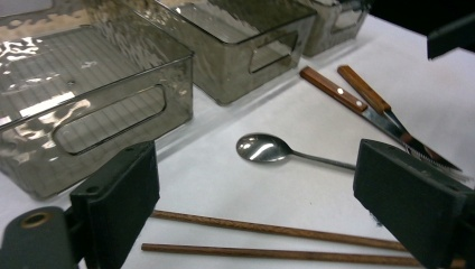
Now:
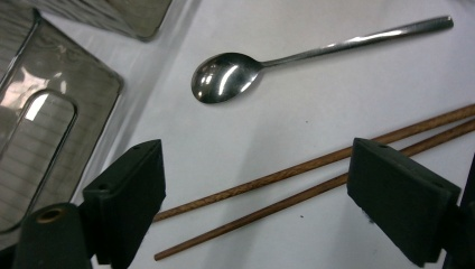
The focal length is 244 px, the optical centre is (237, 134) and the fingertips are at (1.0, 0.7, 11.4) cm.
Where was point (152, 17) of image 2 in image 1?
[232, 95]
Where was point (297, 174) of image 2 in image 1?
[291, 235]
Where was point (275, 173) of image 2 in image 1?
[274, 226]
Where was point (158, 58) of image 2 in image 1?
[222, 117]
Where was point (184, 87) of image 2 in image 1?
[231, 141]
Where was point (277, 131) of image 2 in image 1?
[286, 199]
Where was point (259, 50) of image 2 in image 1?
[293, 144]
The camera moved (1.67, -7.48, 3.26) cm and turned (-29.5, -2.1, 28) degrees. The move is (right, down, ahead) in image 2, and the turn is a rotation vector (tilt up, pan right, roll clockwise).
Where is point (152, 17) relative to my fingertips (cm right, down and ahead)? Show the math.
In image 1: (232, 95)
Lens distortion: small
Without the rotation = (232, 95) rotated by (29.5, 2.1, -28) degrees = (183, -47)
Shift in y = -47 − 17 = -64 px
Pixels from centre = -47 − 134 = -181 px
Depth = (focal length × move down − pixels from centre × move ahead) ÷ shift = (244 × (-7.48) − (-181) × 3.26) ÷ (-64) = (-1825.12 − (-590.06)) ÷ (-64) = -1235.06 ÷ (-64) = 19.3 cm
Right of the camera = (x − centre x) × depth ÷ focal length = (152 − 237) × 19.3 ÷ 244 = -6.7 cm
Down from the camera = (y − centre y) × depth ÷ focal length = (17 − 134) × 19.3 ÷ 244 = -9.3 cm
From the fingertips = (right, down, depth) − fingertips = (-6.7, -9.3, 19.3) − (1.0, 0.7, 11.4) = (-7.7, -10.0, 7.9) cm
Between the fingers? no
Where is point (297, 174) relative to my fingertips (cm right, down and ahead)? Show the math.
In image 1: (291, 235)
Lens distortion: small
Without the rotation = (291, 235) rotated by (29.5, 2.1, -28) degrees = (308, 71)
Shift in y = 71 − 174 = -103 px
Pixels from centre = 71 − 134 = -63 px
Depth = (focal length × move down − pixels from centre × move ahead) ÷ shift = (244 × (-7.48) − (-63) × 3.26) ÷ (-103) = (-1825.12 − (-205.38)) ÷ (-103) = -1619.74 ÷ (-103) = 15.7 cm
Right of the camera = (x − centre x) × depth ÷ focal length = (297 − 237) × 15.7 ÷ 244 = 3.9 cm
Down from the camera = (y − centre y) × depth ÷ focal length = (174 − 134) × 15.7 ÷ 244 = 2.6 cm
From the fingertips = (right, down, depth) − fingertips = (3.9, 2.6, 15.7) − (1.0, 0.7, 11.4) = (2.9, 1.9, 4.3) cm
Between the fingers? no
